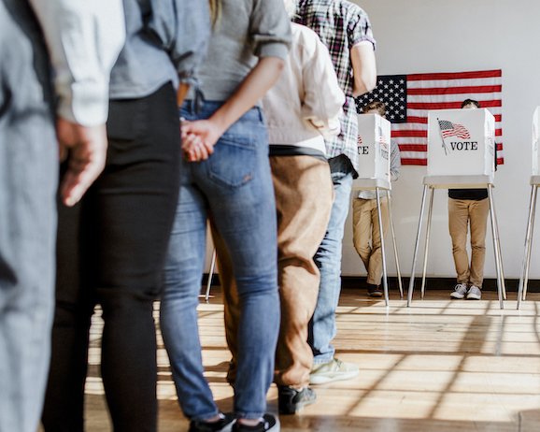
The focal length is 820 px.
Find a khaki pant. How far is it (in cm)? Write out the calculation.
Position in the image: (292, 263)
Opposite edges: (276, 382), (304, 156)
Span in pixels = √((304 − 276)² + (382 − 156)²) = 228 px
Physical span ≈ 91.3 cm
Depth = focal length × physical span ÷ span in pixels = 820 × 91.3 ÷ 228 = 328.4 cm
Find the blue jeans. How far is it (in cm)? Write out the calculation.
Position in the image: (248, 252)
Opposite edges: (214, 415), (220, 104)
Span in pixels = √((220 − 214)² + (415 − 104)²) = 311 px
Physical span ≈ 108.7 cm
Depth = focal length × physical span ÷ span in pixels = 820 × 108.7 ÷ 311 = 286.6 cm
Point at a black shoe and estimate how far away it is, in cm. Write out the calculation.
Position in the image: (294, 398)
Opposite edges: (278, 402), (316, 395)
Span in pixels = √((316 − 278)² + (402 − 395)²) = 39 px
Physical span ≈ 15.4 cm
Depth = focal length × physical span ÷ span in pixels = 820 × 15.4 ÷ 39 = 323.8 cm
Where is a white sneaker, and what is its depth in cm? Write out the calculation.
Position in the image: (333, 371)
Opposite edges: (309, 376), (357, 367)
Span in pixels = √((357 − 309)² + (376 − 367)²) = 49 px
Physical span ≈ 22.5 cm
Depth = focal length × physical span ÷ span in pixels = 820 × 22.5 ÷ 49 = 376.5 cm
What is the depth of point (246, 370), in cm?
285.5
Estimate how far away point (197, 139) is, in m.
2.72
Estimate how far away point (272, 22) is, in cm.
280.0
